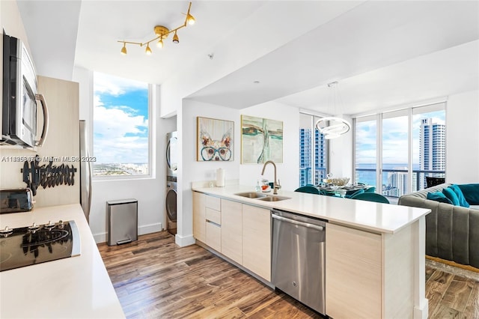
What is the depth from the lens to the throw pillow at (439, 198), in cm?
291.0
